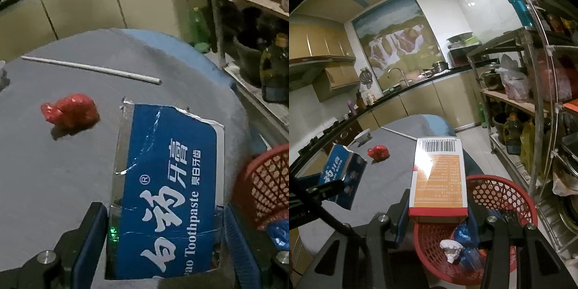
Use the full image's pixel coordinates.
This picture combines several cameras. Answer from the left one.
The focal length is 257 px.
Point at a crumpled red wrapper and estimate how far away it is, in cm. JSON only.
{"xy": [70, 111], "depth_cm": 35.8}
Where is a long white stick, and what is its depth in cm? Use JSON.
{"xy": [100, 70], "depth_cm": 49.1}
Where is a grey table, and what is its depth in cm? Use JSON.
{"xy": [17, 173], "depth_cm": 34.2}
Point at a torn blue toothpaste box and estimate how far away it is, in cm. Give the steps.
Pixel: (170, 186)
Endpoints: (112, 188), (224, 200)
Apparent span = √((224 − 112)² + (200 − 188)²) = 113 px
Actual span ≈ 5.4 cm
Distance from the camera = focal length × actual span ÷ apparent span = 257 × 5.4 ÷ 113 = 12.3 cm
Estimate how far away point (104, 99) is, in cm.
42.3
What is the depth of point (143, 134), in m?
0.122
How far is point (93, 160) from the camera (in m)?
0.328
